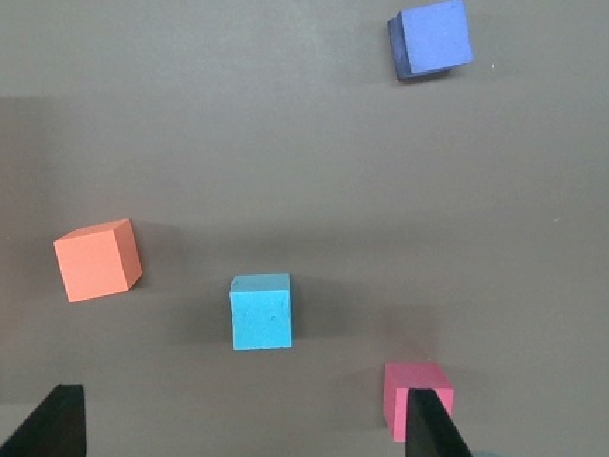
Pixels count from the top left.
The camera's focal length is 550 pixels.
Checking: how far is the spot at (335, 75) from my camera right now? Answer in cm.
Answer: about 55.1 centimetres
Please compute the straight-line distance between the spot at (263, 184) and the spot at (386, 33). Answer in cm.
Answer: about 19.9 centimetres
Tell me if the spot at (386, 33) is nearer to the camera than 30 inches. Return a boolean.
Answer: true
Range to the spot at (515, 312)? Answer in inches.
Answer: about 24.2 inches
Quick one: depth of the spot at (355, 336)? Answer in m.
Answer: about 0.609 metres
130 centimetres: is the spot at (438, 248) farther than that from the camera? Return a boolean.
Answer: false
